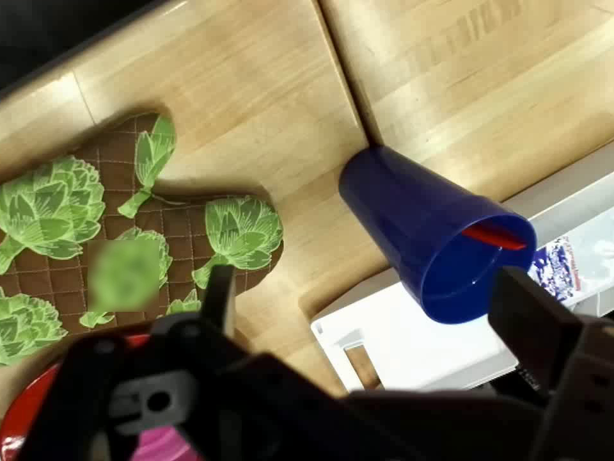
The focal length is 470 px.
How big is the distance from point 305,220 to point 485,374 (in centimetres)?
36.0

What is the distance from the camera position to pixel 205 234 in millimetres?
360

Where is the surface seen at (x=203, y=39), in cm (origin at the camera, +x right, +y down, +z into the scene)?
(-7.2, -13.3, 32.2)

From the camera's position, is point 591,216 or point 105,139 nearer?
point 105,139

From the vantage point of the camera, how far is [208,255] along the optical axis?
0.368m

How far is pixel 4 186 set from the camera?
0.302 metres

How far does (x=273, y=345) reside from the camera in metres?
0.495

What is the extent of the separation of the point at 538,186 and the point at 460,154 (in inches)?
4.58

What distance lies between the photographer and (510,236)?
34.1 cm

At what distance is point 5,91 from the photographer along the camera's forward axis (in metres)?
0.304

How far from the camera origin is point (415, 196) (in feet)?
1.107

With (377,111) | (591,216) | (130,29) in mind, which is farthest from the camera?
(591,216)

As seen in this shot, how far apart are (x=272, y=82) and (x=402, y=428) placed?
1.020 ft

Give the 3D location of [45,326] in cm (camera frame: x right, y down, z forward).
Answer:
(-20.4, 7.5, 35.4)

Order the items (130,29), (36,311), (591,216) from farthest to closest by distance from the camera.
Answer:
(591,216) → (36,311) → (130,29)

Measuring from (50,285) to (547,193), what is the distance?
47.4cm

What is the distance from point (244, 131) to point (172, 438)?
33.9 cm

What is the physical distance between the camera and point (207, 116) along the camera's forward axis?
0.350 metres

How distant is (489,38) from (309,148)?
17.8cm

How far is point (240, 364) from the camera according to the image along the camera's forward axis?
0.306ft

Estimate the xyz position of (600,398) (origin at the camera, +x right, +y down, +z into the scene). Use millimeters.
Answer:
(53, 30, 88)

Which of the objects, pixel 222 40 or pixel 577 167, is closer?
pixel 222 40

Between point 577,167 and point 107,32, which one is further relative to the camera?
point 577,167
